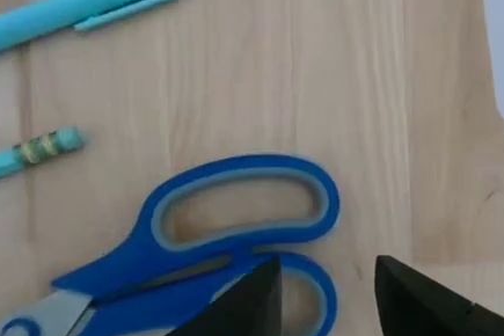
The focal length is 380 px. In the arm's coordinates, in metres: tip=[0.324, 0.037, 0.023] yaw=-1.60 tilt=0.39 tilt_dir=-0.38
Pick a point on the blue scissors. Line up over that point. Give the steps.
Blue scissors: at (203, 256)
Where the gripper would land: (308, 255)
Error right in the image ≈ -0.037 m
Error up in the image ≈ 0.001 m
Image right, in the arm's axes = (cos(yaw), sin(yaw)) = (cos(-1.60), sin(-1.60)) = (-0.029, -1.000)
Image up, in the arm's axes = (-sin(yaw), cos(yaw)) = (1.000, -0.029)
Move = error right × image right + error up × image up = -0.037 × (-0.029, -1.000) + 0.001 × (1.000, -0.029) = (0.002, 0.037) m
Goal = tip + move = (0.324, 0.037) + (0.002, 0.037) = (0.326, 0.074) m
Distance to move = √(0.002² + 0.037²) = 0.037 m
Already lined up (within 0.02 m)? 0.037 ≥ 0.02, so no
